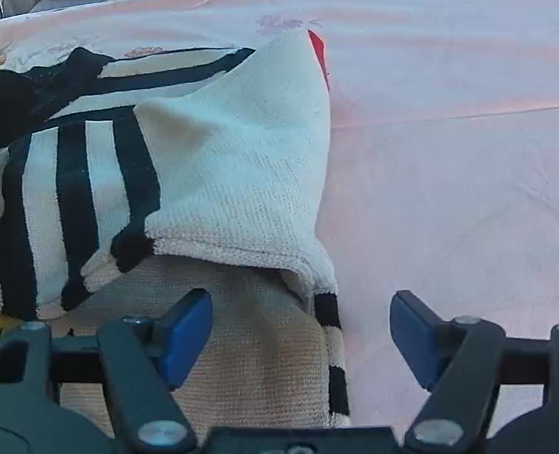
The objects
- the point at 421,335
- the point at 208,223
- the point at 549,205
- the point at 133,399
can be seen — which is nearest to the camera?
the point at 133,399

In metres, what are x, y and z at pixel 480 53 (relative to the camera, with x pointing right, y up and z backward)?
(0.154, 0.132, -0.318)

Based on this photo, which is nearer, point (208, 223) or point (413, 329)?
point (413, 329)

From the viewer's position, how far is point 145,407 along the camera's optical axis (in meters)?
0.065

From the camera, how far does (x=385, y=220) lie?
8.48 inches

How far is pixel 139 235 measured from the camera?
15.4cm

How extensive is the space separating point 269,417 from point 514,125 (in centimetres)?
22.1

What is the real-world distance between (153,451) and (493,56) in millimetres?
353

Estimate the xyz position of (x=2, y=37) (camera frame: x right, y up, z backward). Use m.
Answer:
(-0.321, 0.209, -0.435)

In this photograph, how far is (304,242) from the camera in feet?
0.533

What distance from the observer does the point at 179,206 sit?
0.158 meters

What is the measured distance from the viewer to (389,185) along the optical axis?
23.1 cm

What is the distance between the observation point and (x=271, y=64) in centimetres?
23.1

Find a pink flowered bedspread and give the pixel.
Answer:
(534,139)

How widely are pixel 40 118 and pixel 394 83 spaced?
252 mm

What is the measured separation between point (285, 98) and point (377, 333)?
115 mm

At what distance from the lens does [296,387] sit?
0.153 metres

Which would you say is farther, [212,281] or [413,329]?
[212,281]
